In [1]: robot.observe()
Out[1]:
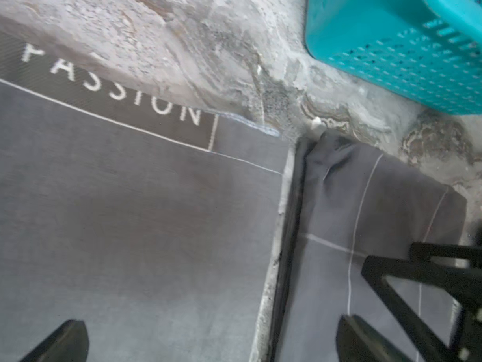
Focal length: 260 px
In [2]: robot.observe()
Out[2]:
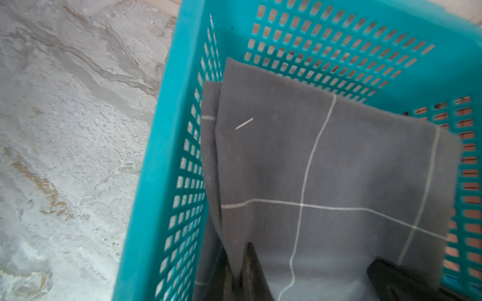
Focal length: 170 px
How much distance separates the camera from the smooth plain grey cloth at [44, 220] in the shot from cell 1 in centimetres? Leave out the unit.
12.2
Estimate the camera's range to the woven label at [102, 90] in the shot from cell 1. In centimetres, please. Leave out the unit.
13.0
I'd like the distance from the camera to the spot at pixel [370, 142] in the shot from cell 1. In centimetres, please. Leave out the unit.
24.3
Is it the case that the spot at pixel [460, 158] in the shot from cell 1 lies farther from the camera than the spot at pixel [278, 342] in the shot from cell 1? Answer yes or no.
Yes.
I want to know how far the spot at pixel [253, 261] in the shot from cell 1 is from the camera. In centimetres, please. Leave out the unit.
16.7
